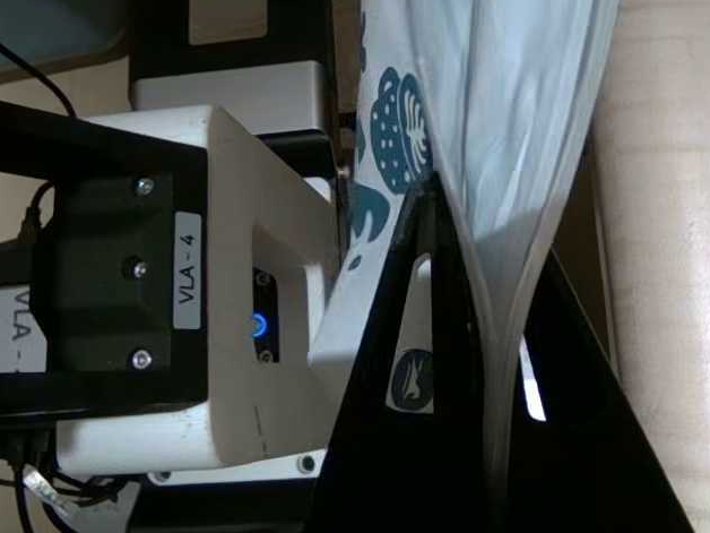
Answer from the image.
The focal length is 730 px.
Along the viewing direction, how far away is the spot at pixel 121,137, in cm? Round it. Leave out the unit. 24
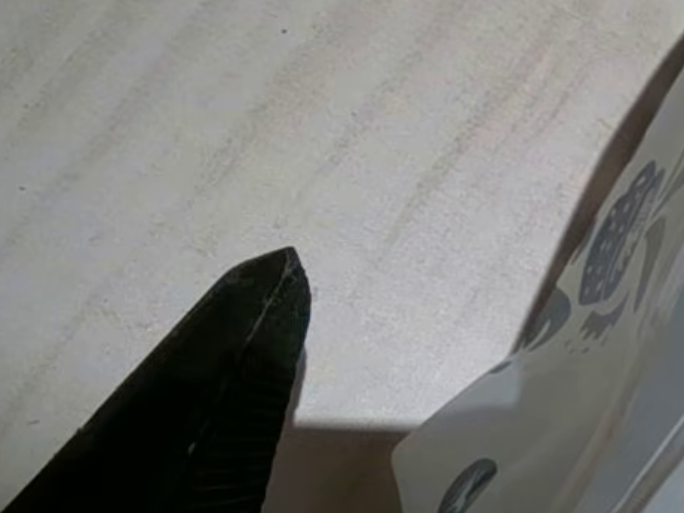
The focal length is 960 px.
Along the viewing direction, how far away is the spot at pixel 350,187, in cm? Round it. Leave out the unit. 18
